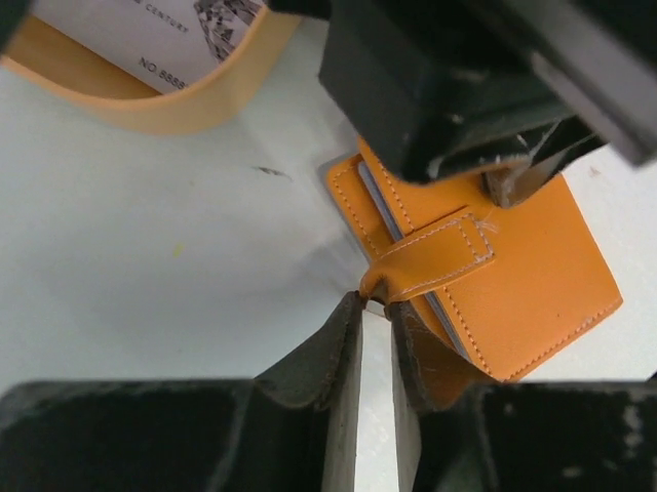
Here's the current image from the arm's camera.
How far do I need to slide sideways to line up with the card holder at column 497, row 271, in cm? Maybe 4.3 cm to the right.
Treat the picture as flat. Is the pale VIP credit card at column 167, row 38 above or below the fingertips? In the picture, the pale VIP credit card at column 167, row 38 is above the fingertips.
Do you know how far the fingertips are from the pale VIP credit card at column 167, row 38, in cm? About 11.0 cm.
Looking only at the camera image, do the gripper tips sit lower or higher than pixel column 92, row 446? In the camera image, the gripper tips appear higher than pixel column 92, row 446.
